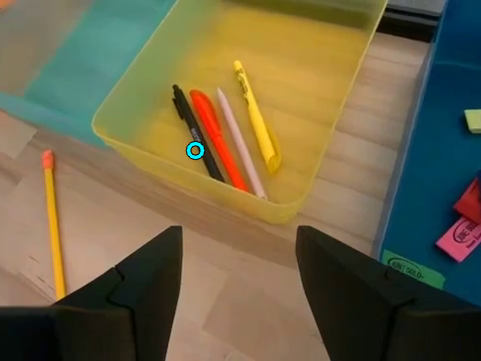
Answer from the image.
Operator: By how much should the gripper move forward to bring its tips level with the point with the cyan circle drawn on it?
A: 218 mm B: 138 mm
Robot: A: 218 mm
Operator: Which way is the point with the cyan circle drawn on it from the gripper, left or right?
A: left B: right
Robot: A: left
